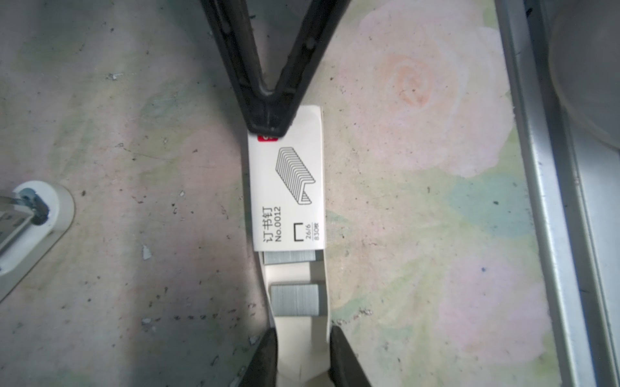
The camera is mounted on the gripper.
Q1. How far away does the printed sleeve at (288, 201) sit from the point where this was shot in inches?
A1. about 3.5 inches

Q2. Estimate how far from the lens point (293, 241) is. (in inches)
A2. about 3.5 inches

Q3. Which object lies further away from the lens, the slid-out tray at (295, 348) or point (153, 94)?
A3. point (153, 94)

Q4. If you measured straight from the printed sleeve at (288, 201) to the slid-out tray at (295, 348) with a ruler, what would you get in inches?
A4. about 2.3 inches

Q5. How far away does point (42, 83) sit from the point where this was shot in inches?
A5. about 4.5 inches

